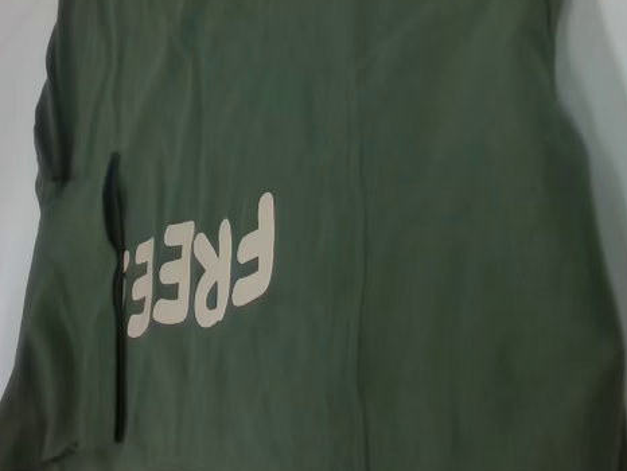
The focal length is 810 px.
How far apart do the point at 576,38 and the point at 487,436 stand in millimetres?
119

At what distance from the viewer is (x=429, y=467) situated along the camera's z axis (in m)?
0.250

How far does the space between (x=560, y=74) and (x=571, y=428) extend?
0.102 m

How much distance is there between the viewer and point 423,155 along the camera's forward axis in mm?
274

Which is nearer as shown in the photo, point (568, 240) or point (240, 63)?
point (568, 240)

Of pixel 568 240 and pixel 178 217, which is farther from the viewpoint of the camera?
pixel 178 217

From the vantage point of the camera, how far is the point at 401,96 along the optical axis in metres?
0.285

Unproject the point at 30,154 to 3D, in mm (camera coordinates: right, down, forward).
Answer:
(-247, -71, 718)

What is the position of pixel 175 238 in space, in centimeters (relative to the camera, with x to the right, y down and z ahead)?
(-7.4, 0.2, 43.6)

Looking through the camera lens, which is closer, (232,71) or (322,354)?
(322,354)

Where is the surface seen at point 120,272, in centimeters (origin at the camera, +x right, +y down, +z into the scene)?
(-11.6, 2.2, 49.1)

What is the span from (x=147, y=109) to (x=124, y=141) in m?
0.034

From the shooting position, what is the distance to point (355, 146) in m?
0.301

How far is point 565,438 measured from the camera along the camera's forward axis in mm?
216

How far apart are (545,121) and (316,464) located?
0.150 m

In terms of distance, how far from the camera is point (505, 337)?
23.7 centimetres

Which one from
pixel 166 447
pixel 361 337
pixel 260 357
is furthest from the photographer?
pixel 166 447

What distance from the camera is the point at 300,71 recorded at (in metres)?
0.353

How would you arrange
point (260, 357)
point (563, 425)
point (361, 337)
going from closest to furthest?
point (563, 425), point (361, 337), point (260, 357)

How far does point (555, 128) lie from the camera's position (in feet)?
0.774

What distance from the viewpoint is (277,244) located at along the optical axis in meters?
0.347

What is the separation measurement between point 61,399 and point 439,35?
0.359 metres

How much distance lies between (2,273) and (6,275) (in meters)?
0.017
